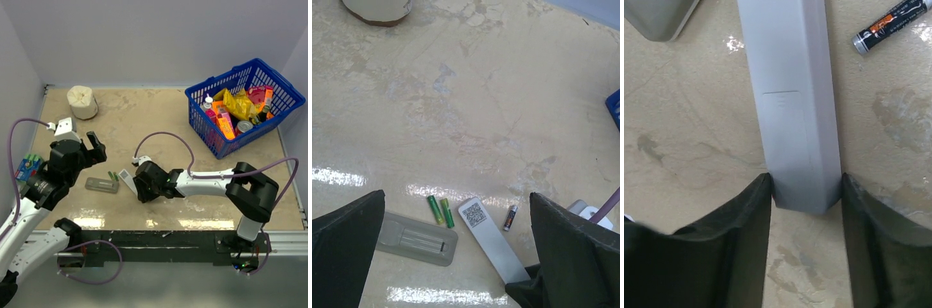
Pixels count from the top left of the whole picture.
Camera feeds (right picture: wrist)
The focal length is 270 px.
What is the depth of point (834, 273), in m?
0.176
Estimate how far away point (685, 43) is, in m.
0.151
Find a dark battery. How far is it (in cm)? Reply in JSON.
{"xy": [900, 17], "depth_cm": 11.5}
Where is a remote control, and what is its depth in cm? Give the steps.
Pixel: (791, 82)
Opposite edges: (754, 99), (832, 91)
Apparent size = √((832 − 754)² + (99 − 91)²) = 78 px
Physical size ≈ 3.7 cm
Depth = focal length × physical size ÷ apparent size = 270 × 3.7 ÷ 78 = 12.8 cm
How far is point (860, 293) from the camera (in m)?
0.084
